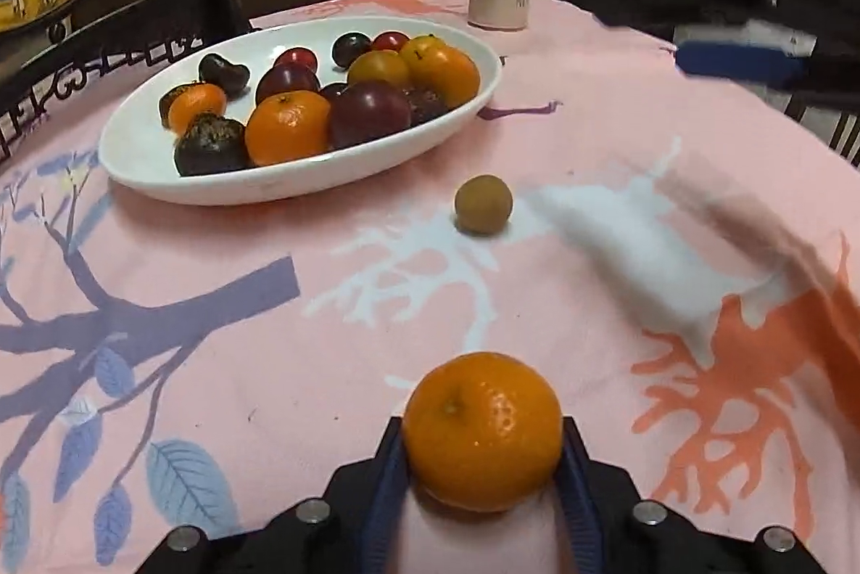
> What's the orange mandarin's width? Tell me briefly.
To grasp the orange mandarin, the gripper must open about 0.039 meters.
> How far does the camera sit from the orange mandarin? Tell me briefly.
The z-distance from the camera to the orange mandarin is 0.097 meters.
